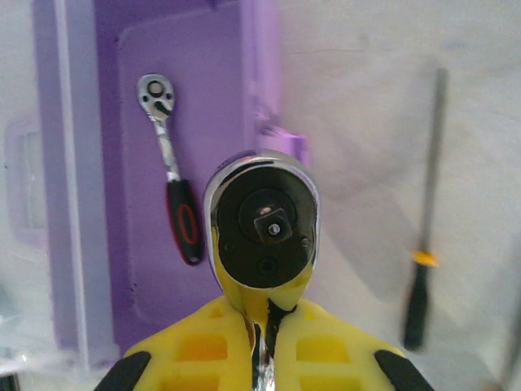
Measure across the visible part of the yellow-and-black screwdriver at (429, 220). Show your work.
True size ≈ 16.8 cm
Edges: (414, 349), (448, 74)
Size in the image = √((448 − 414)² + (349 − 74)²) = 277 px
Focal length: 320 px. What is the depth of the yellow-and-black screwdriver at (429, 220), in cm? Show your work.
Depth = focal length × true size / size in the image = 320 × 16.8 / 277 = 19.4 cm
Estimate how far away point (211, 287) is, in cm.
25.4
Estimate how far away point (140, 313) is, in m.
0.276
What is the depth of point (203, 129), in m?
0.245
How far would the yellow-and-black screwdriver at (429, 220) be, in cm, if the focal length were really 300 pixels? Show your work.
Depth = focal length × true size / size in the image = 300 × 16.8 / 277 = 18.2 cm
